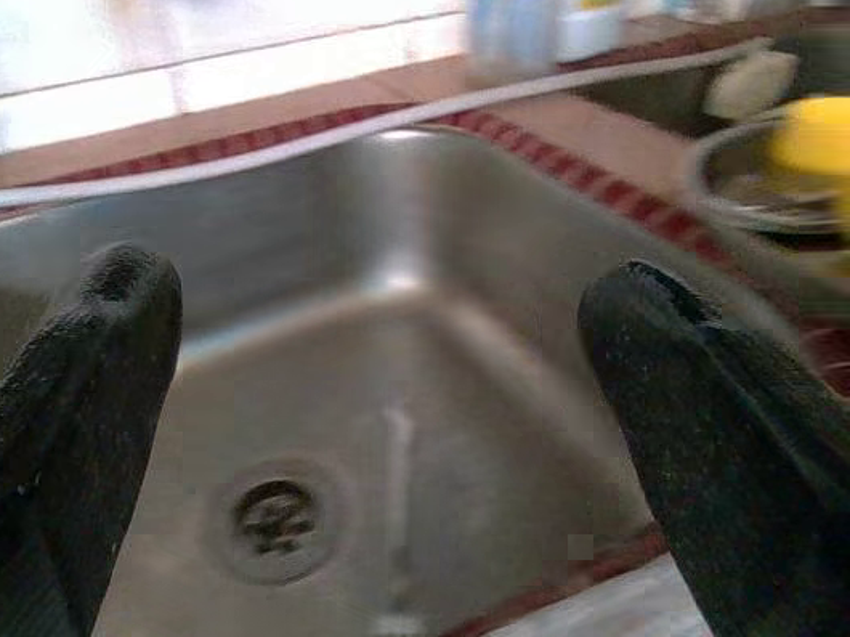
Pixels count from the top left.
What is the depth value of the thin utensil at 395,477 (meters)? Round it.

Maybe 0.37 meters.

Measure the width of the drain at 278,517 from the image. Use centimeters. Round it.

Around 7 centimeters across.

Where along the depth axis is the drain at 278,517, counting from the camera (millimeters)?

Approximately 358 millimeters.

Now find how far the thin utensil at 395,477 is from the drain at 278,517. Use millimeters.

I'd say 70 millimeters.

